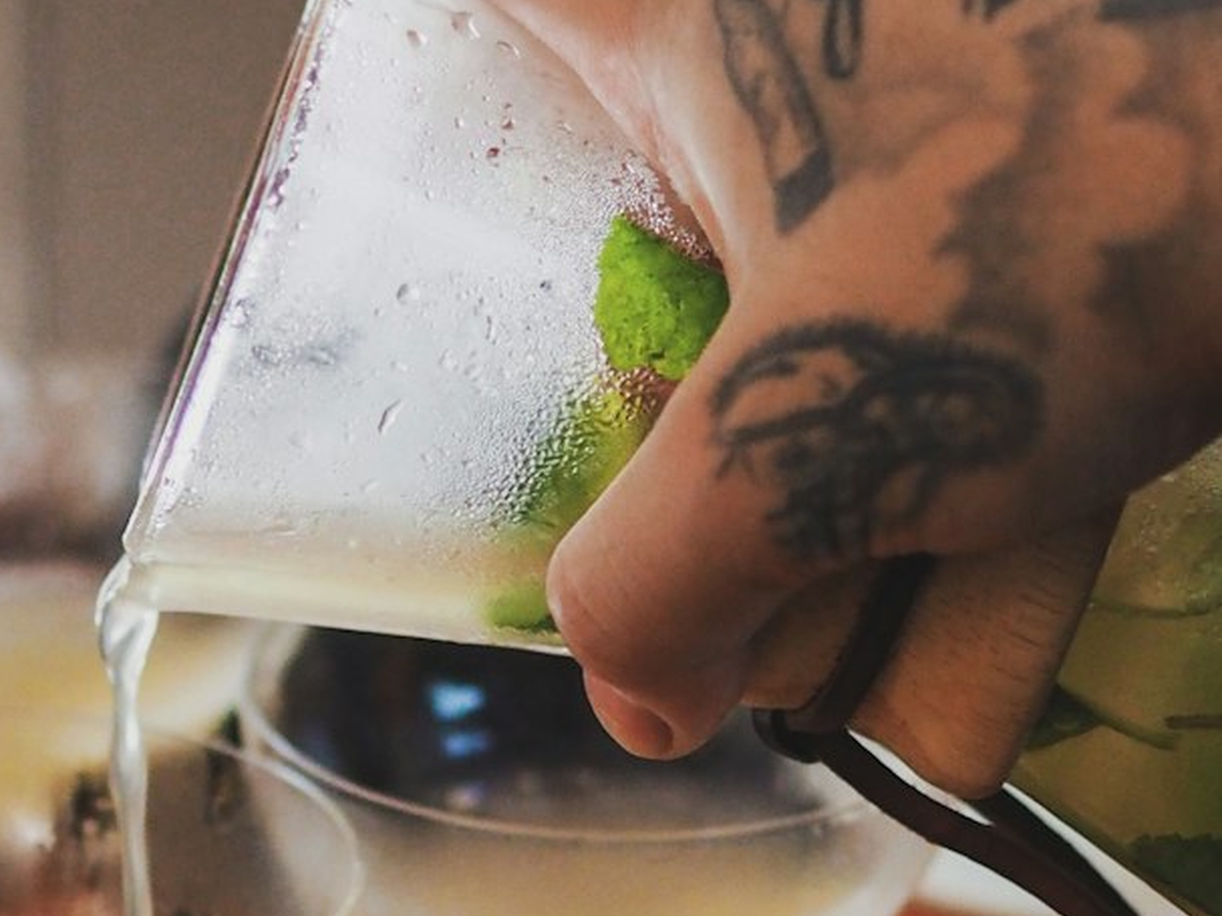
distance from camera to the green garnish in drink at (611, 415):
53 centimetres
